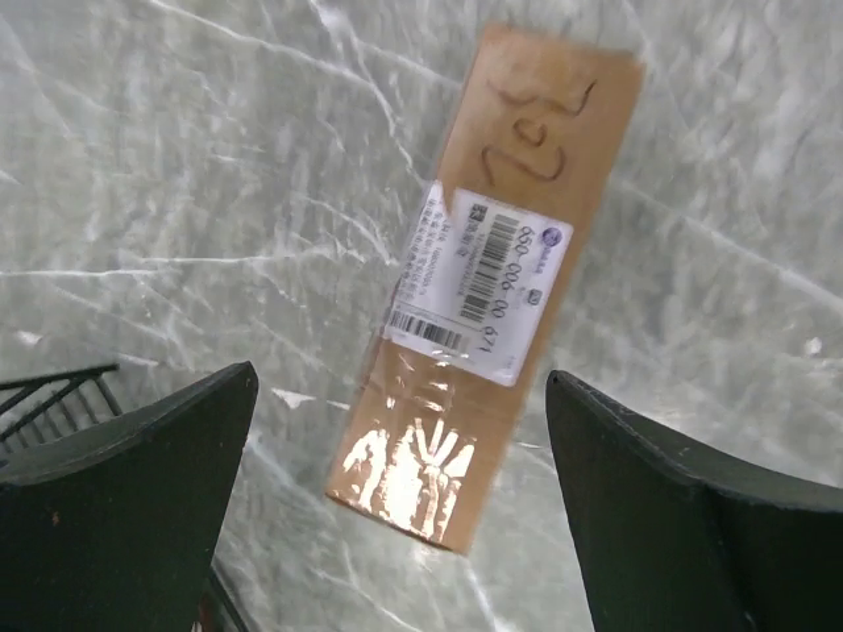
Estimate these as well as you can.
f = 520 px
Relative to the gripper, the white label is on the right.
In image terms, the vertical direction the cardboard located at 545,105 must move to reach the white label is down.
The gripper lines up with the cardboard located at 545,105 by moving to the right.
